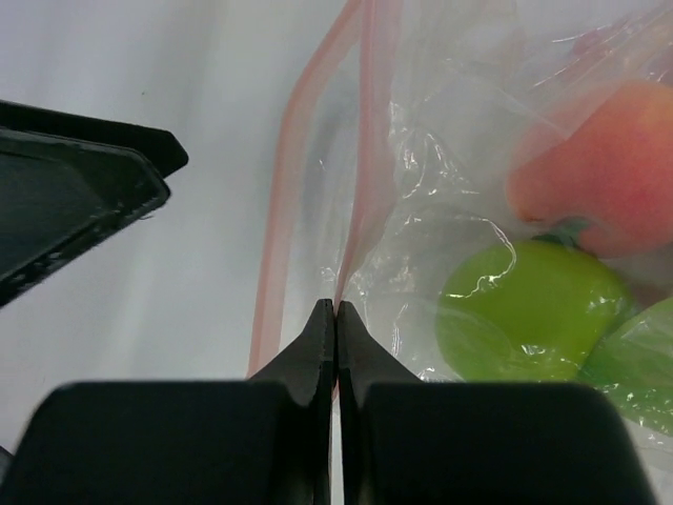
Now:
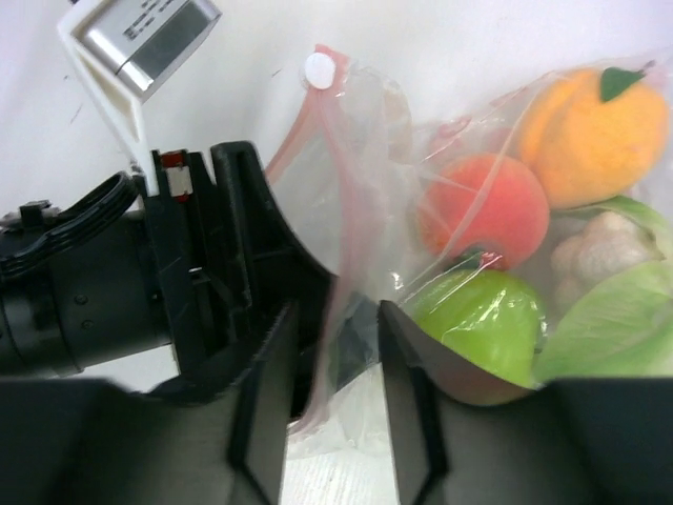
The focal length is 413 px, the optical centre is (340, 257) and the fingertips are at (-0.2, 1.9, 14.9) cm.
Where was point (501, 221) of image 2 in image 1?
[612, 191]
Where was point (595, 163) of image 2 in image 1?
out of view
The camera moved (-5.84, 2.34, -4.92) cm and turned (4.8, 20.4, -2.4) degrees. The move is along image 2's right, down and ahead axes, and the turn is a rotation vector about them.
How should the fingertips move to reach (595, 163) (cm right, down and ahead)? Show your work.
Same point in image 1: out of view, so can't triangulate
Depth by eye: about 23.6 cm
Right of the camera: about 14.8 cm
Down from the camera: about -5.4 cm
From the fingertips = (right, down, depth) - fingertips = (14.8, -5.4, 23.6) - (-0.2, 1.9, 14.9) = (15.0, -7.3, 8.7) cm
Between the fingers? no
